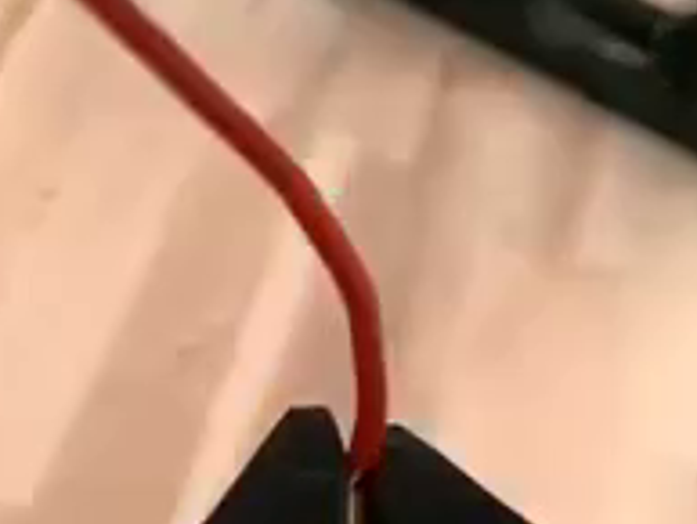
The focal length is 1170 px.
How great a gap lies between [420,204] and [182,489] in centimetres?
17.7

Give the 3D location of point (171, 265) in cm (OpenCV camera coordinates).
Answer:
(-6.9, 0.2, 44.7)

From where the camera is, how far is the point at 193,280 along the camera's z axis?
1.467 feet

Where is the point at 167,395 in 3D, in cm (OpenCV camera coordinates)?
(-6.6, 4.8, 41.9)

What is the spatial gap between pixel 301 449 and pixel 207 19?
443mm

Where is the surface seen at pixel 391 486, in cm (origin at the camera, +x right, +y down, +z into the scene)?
(0.3, 1.7, 8.9)

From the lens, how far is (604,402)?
0.507 metres

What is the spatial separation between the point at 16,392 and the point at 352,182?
179mm

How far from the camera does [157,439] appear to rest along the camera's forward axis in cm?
40.9

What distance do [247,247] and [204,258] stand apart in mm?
20

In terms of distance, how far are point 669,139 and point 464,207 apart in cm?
14.3

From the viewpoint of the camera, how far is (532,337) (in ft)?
1.664

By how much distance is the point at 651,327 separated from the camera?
1.776ft

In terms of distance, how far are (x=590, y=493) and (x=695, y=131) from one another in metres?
0.215

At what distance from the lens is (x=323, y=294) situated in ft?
1.545

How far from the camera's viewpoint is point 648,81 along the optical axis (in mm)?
599

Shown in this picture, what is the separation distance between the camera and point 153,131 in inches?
18.65

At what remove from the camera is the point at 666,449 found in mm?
509
